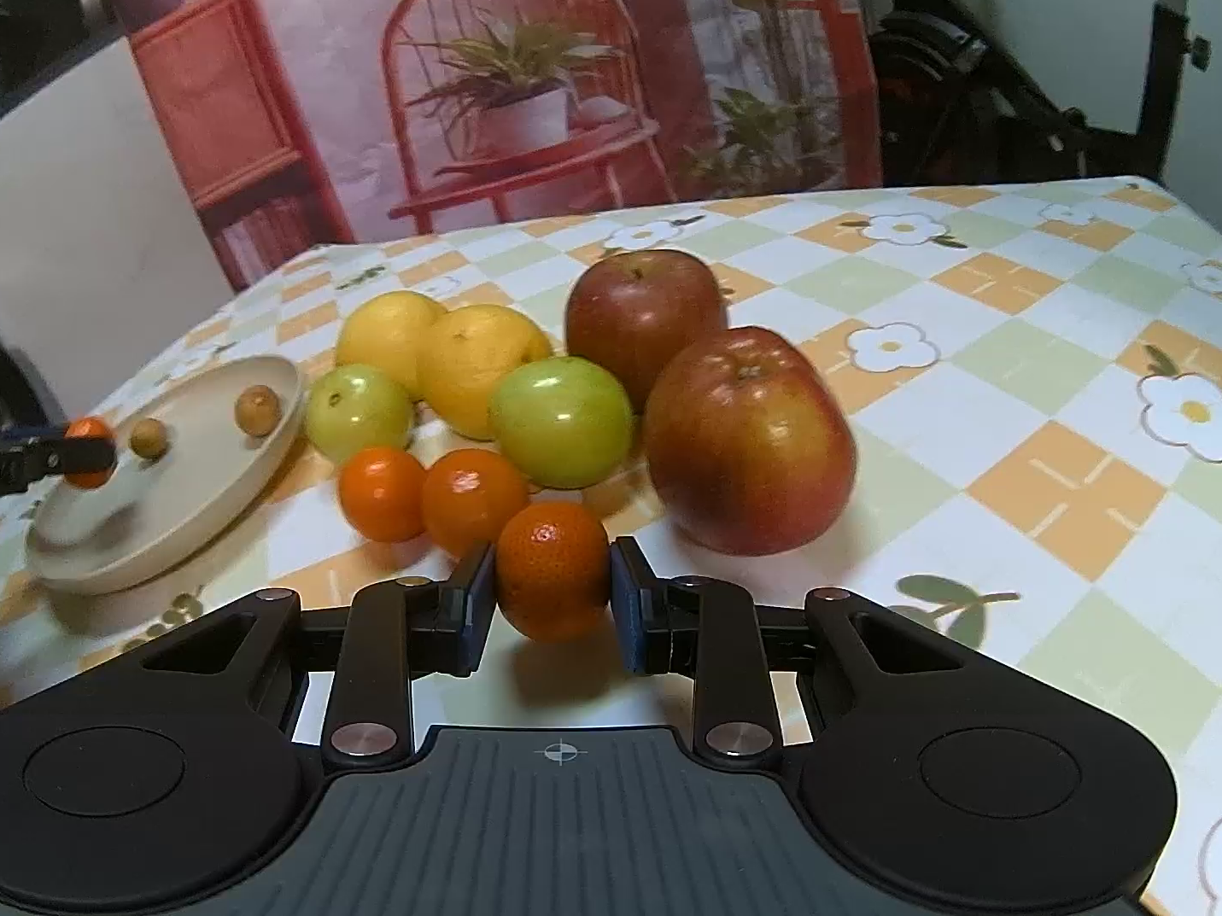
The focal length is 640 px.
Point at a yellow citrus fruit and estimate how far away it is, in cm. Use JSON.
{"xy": [470, 347], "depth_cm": 24.0}
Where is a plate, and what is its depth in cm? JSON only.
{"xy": [91, 539], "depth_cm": 28.3}
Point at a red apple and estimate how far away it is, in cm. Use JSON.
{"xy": [751, 447], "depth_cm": 15.1}
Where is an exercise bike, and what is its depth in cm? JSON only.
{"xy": [964, 116], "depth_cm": 94.2}
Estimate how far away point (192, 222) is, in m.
1.081
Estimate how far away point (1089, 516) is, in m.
0.140
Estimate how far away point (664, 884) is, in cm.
4.0
